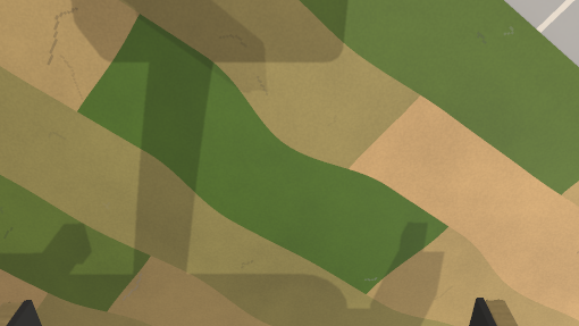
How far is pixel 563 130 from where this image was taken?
0.460 ft

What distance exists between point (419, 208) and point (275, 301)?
66 mm

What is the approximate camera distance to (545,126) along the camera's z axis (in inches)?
5.51

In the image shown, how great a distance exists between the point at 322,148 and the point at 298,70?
1.03 inches

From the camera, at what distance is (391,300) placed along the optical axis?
173 mm

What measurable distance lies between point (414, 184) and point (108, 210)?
104 millimetres

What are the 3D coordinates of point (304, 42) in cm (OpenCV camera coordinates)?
(0.4, -3.4, 13.0)

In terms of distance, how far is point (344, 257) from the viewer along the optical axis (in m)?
0.164

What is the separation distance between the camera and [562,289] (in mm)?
169

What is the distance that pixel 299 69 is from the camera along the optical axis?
13.4 centimetres

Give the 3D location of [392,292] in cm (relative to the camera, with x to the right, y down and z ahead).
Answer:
(3.9, 4.9, 17.1)

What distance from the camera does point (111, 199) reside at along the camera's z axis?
15.5cm

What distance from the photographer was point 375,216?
0.156m

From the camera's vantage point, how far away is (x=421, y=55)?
0.131 metres

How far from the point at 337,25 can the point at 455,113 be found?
4.5cm

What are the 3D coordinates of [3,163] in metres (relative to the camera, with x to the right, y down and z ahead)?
(-0.092, 0.000, 0.150)
